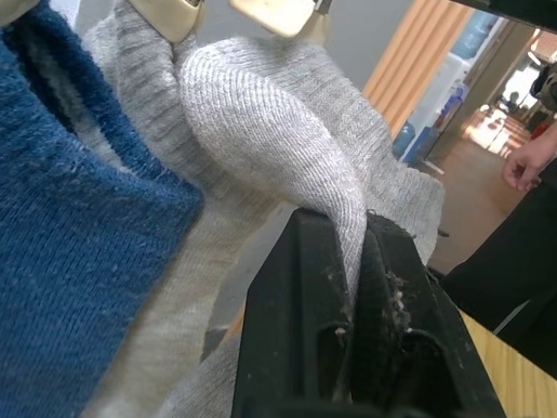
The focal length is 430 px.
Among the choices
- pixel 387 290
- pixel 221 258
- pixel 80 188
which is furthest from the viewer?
pixel 221 258

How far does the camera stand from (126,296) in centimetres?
11.1

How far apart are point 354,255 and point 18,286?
75 mm

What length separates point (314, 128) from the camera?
0.293ft

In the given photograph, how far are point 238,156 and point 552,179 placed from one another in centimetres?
85.2

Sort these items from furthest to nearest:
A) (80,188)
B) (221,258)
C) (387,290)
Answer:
(221,258) > (80,188) > (387,290)

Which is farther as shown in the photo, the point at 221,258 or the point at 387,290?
the point at 221,258

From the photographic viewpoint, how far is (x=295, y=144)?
86 millimetres

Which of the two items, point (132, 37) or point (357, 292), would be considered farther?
point (132, 37)

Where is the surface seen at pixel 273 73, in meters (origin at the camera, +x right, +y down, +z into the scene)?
(-0.001, -0.035, 0.109)

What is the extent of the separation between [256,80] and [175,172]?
35 millimetres

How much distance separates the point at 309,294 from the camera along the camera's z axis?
0.065 metres

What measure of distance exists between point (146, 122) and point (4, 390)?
7.9 centimetres

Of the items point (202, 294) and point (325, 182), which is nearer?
point (325, 182)

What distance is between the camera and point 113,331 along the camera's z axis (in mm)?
114

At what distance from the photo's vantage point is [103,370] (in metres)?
0.122

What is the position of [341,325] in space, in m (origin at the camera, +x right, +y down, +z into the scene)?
(0.009, 0.017, 0.062)

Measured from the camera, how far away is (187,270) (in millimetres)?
126

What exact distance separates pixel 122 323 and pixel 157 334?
0.019 meters

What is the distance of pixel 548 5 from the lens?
0.310 ft

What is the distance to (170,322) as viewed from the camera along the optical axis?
13.2 centimetres

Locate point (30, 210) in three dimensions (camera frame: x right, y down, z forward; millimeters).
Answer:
(-52, 0, 92)
